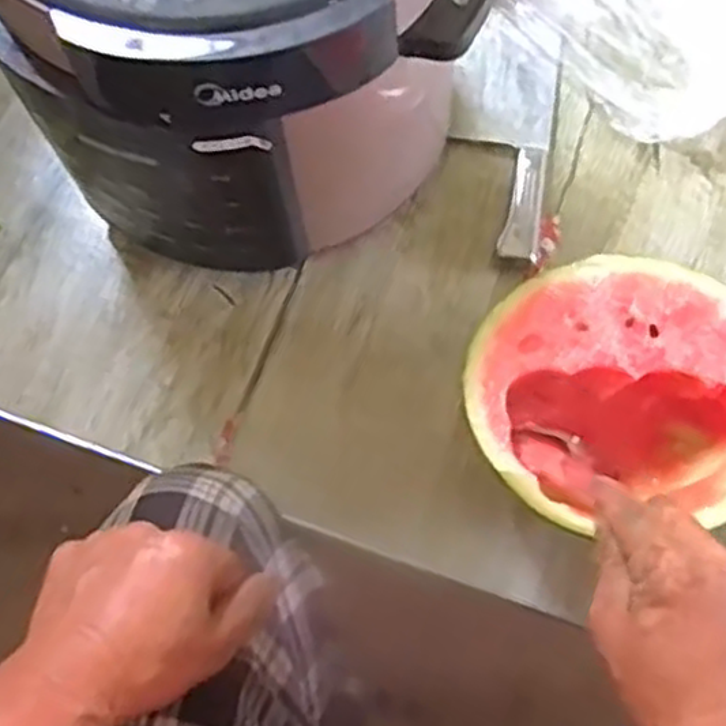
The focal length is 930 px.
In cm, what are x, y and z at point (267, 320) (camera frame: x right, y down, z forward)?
(-6.2, -3.0, 64.4)

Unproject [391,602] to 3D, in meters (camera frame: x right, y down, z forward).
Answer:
(0.035, 0.255, 1.000)

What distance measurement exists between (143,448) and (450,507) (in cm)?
20.0

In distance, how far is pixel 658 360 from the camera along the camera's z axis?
1.713 feet

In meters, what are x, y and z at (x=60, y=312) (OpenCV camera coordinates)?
(-0.200, -0.035, 0.650)

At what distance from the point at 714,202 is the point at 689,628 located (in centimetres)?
38.1

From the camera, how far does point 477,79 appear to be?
0.69 metres

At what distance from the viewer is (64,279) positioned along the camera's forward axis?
66.1 centimetres

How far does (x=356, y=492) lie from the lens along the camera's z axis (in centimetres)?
60.4

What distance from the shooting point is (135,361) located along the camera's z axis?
0.64m

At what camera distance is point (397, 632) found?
3.253 ft

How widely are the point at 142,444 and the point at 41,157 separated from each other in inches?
9.20

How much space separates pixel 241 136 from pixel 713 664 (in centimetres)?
33.2

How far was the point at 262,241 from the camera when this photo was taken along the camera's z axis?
585mm

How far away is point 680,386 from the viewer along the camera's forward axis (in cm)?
54.3

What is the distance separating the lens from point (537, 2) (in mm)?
708
